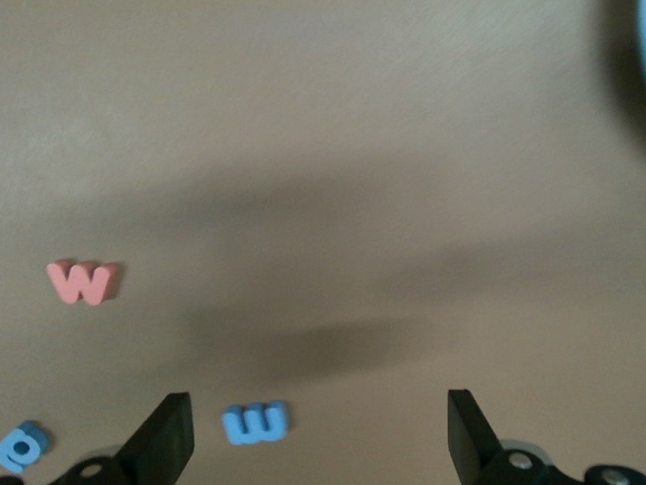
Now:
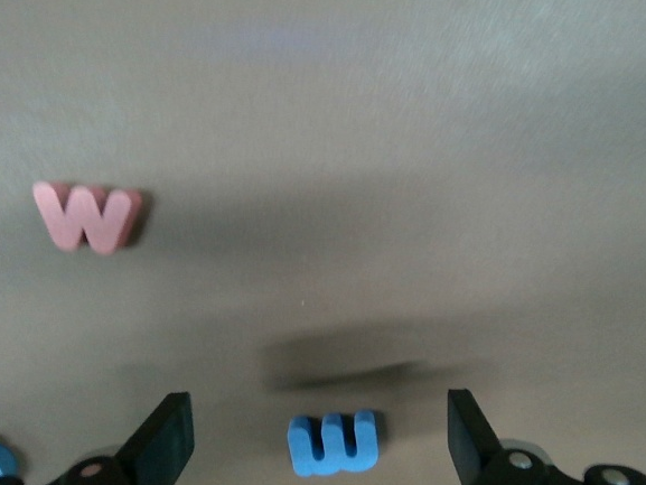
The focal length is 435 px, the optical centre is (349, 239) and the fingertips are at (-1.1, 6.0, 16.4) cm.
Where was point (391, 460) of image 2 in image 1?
[297, 433]
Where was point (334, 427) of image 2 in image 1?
[252, 412]
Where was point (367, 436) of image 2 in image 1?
[275, 417]
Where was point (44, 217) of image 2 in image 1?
[54, 284]
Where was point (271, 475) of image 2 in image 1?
[216, 444]
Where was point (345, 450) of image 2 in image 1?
[262, 427]
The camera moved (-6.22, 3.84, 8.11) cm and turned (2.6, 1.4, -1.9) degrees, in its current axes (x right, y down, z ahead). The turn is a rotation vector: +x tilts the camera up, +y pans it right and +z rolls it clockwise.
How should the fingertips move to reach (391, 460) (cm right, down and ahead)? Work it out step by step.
Same point in image 1: (297, 433)
Lens distortion: small
Without the rotation = (297, 433) rotated by (-2.6, -1.4, 1.9) degrees = (278, 456)
Shift in x = 278 - 391 = -113 px
Pixels from centre = 278 - 349 = -71 px
Depth = (focal length × move right - pixels from centre × move ahead) / shift = (435 × (-6.22) - (-71) × 8.11) / (-113) = (-2705.7 - (-575.81)) / (-113) = -2129.89 / (-113) = 18.8 cm
Right of the camera = (x - centre x) × depth / focal length = (391 - 349) × 18.8 / 435 = 1.8 cm
Down from the camera = (y - centre y) × depth / focal length = (460 - 239) × 18.8 / 435 = 9.6 cm
From the fingertips = (right, down, depth) - fingertips = (1.8, 9.6, 18.8) - (-1.1, 6.0, 16.4) = (2.9, 3.6, 2.4) cm
Between the fingers? no
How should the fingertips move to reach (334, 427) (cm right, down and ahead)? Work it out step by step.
Same point in image 1: (252, 412)
Lens distortion: small
Without the rotation = (252, 412) rotated by (-2.6, -1.4, 1.9) degrees = (233, 433)
Shift in x = 233 - 334 = -101 px
Pixels from centre = 233 - 349 = -116 px
Depth = (focal length × move right - pixels from centre × move ahead) / shift = (435 × (-6.22) - (-116) × 8.11) / (-101) = (-2705.7 - (-940.76)) / (-101) = -1764.94 / (-101) = 17.5 cm
Right of the camera = (x - centre x) × depth / focal length = (334 - 349) × 17.5 / 435 = -0.6 cm
Down from the camera = (y - centre y) × depth / focal length = (427 - 239) × 17.5 / 435 = 7.6 cm
From the fingertips = (right, down, depth) - fingertips = (-0.6, 7.6, 17.5) - (-1.1, 6.0, 16.4) = (0.5, 1.6, 1.1) cm
Between the fingers? maybe
